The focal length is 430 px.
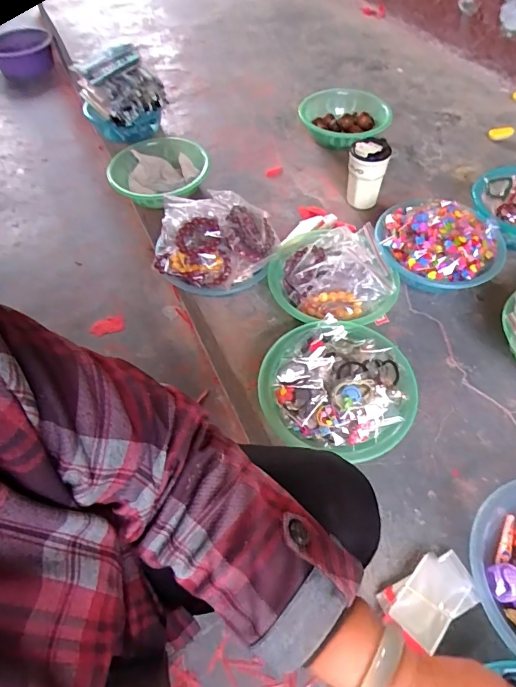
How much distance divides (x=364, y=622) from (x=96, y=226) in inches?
53.34

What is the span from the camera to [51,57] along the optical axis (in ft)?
7.104

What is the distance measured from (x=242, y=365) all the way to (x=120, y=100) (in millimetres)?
891

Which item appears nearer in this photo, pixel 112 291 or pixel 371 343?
pixel 371 343

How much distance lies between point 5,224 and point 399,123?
1256 millimetres

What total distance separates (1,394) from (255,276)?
2.130 feet

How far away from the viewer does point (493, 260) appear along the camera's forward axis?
802mm

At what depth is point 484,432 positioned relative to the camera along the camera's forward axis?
0.692 m

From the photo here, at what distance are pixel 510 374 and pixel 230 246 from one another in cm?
55.4

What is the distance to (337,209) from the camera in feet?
3.419

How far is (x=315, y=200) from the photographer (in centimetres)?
106.0

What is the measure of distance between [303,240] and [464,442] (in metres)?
0.481

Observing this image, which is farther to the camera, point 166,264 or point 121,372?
point 166,264

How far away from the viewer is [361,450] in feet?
2.060

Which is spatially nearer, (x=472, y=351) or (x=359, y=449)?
(x=359, y=449)

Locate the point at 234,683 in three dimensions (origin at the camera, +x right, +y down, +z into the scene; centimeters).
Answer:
(-3.7, 52.9, 67.4)

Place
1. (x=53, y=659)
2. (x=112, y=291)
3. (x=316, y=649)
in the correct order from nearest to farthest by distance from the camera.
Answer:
(x=53, y=659)
(x=316, y=649)
(x=112, y=291)

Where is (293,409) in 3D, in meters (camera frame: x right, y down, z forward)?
(0.055, 0.102, 0.665)

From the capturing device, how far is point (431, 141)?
3.872 feet

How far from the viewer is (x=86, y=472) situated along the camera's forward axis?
0.259 m

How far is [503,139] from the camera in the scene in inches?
44.84

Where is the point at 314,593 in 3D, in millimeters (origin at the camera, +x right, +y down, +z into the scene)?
(38, 169, 292)

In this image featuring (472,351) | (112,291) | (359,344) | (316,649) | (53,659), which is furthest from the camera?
(112,291)
